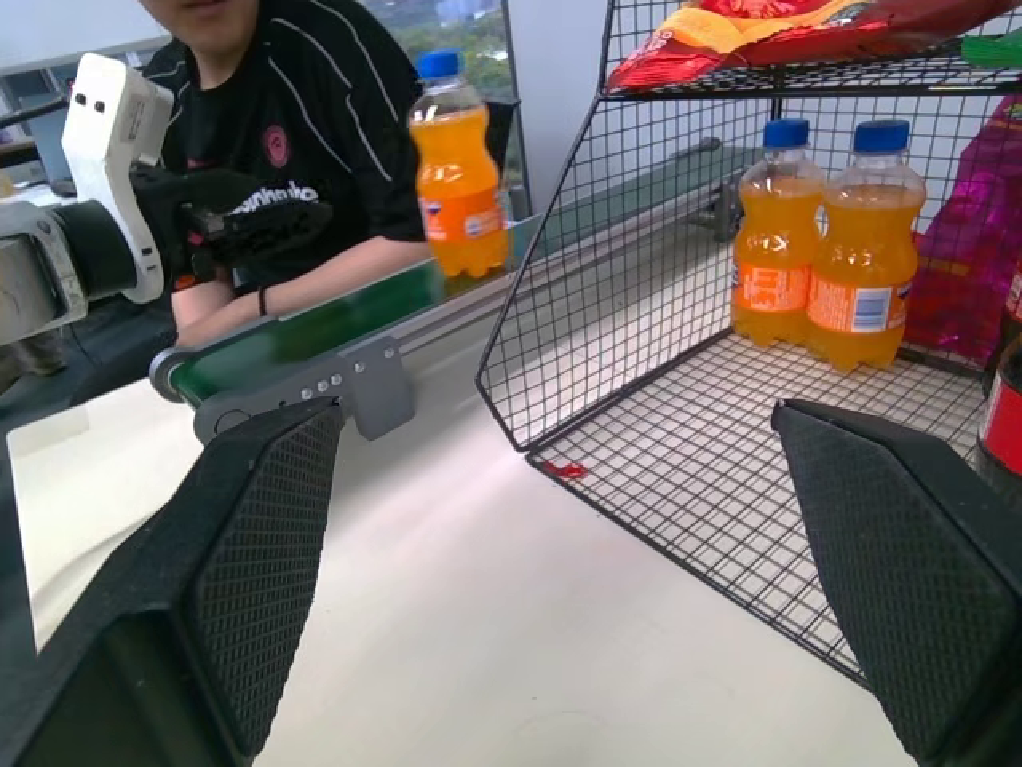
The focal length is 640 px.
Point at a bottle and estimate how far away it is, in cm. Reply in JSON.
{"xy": [867, 262], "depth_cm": 39.3}
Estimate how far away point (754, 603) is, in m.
0.29
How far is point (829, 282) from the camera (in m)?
0.41
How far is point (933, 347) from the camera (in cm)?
44.3
